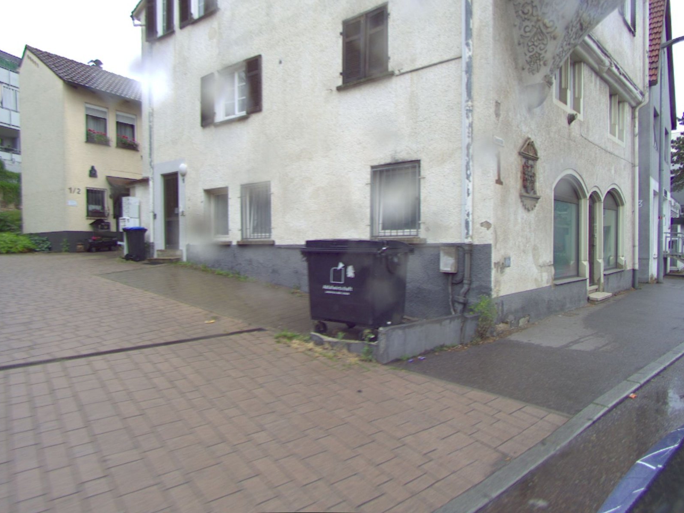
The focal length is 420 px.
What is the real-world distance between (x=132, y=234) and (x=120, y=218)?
1007 mm

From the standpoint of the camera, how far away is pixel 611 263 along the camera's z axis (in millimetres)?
12561

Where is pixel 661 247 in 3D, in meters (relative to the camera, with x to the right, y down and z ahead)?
(12.61, -0.36, 17.82)

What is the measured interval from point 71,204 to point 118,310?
11.4 metres

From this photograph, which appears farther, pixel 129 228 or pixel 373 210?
pixel 129 228

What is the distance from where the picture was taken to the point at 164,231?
1162 centimetres

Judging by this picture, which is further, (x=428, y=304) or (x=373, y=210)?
(x=373, y=210)

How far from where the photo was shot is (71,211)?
50.1ft

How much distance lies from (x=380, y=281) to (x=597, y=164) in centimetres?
791

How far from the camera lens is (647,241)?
15.5m

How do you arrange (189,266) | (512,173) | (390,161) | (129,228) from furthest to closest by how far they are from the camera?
(129,228)
(189,266)
(390,161)
(512,173)

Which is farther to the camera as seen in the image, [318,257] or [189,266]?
[189,266]

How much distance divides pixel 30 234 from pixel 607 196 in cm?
2094

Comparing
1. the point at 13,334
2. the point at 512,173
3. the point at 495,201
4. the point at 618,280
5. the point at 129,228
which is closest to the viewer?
the point at 13,334

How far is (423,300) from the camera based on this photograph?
726 cm

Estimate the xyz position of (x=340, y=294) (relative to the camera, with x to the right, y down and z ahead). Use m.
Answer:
(-0.03, 0.47, 5.45)

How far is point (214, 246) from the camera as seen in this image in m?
10.3

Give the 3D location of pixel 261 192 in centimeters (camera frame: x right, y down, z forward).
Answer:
(-184, -139, 949)

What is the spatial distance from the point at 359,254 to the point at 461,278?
7.45 feet

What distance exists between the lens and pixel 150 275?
30.1ft

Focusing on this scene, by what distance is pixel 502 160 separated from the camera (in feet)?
22.3

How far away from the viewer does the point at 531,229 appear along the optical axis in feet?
25.1

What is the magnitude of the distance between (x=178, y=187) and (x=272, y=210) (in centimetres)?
345
